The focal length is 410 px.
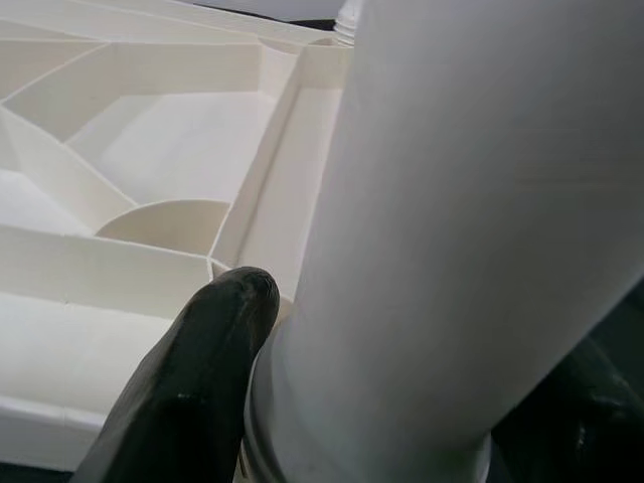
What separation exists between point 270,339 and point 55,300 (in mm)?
92

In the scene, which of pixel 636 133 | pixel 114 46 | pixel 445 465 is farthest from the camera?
pixel 114 46

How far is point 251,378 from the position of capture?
70 mm

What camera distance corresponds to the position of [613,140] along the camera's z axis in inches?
1.57

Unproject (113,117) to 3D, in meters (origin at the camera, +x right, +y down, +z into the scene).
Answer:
(-0.108, -0.062, 0.212)

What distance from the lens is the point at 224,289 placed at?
7.4 cm

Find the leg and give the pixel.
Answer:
(473,222)

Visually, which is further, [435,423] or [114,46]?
[114,46]

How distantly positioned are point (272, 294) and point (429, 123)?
0.183 ft

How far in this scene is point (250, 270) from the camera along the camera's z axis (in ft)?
0.295

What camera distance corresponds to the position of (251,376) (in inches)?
2.77

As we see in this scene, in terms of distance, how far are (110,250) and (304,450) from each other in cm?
8.3

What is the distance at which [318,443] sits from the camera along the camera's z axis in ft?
0.201

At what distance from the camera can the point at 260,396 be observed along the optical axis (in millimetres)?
67

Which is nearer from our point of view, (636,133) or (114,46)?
(636,133)

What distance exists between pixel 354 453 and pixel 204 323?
3.0 centimetres

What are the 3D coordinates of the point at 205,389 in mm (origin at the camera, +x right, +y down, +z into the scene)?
(-16, 21, 56)

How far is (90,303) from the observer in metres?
0.126
